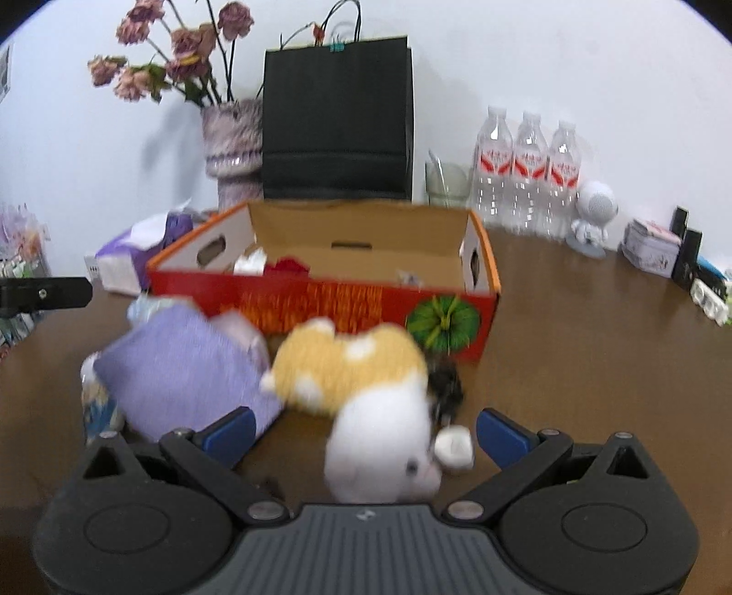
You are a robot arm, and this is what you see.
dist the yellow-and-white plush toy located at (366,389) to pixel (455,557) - 15.0 cm
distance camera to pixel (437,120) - 51.7 cm
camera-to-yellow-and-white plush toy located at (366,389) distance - 19.3 cm
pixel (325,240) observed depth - 47.6 cm
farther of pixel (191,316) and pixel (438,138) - pixel (438,138)
